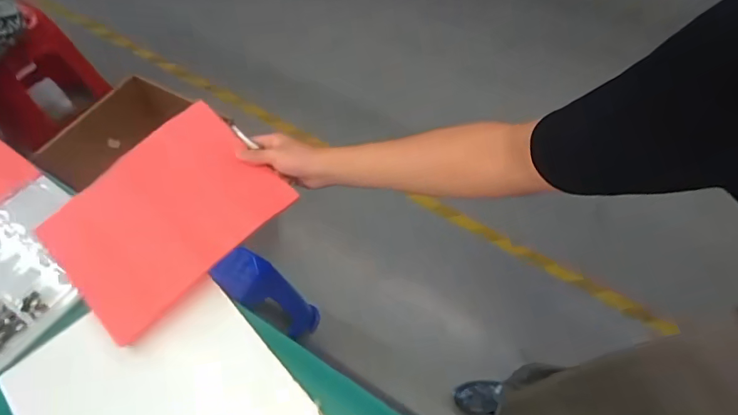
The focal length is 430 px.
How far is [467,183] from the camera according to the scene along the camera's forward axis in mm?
501

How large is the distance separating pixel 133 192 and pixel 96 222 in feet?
0.18

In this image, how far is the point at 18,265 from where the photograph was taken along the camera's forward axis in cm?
56.3

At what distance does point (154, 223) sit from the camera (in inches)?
21.61

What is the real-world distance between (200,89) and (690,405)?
6.071 ft

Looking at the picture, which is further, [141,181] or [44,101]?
[44,101]

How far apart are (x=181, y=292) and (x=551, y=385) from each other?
53.2cm

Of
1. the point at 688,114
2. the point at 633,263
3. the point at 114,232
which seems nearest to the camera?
the point at 114,232

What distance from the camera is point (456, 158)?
19.40 inches

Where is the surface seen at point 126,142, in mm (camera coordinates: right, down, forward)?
(-750, -201, 1323)

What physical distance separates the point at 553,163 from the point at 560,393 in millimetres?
341

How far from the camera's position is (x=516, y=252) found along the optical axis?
1.35 metres

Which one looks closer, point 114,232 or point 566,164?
point 114,232

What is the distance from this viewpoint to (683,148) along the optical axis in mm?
610

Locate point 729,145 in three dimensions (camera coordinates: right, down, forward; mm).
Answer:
(495, -85, 590)

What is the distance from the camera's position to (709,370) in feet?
1.84

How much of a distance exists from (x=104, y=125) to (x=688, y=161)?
1.40 metres

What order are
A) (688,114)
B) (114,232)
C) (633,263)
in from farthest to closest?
(633,263), (688,114), (114,232)

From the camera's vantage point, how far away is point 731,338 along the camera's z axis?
0.57 metres

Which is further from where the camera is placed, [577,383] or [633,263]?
[633,263]

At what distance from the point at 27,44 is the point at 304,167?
121.9 cm

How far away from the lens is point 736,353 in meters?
0.55

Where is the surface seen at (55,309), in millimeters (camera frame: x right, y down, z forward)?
(-387, 126, 530)
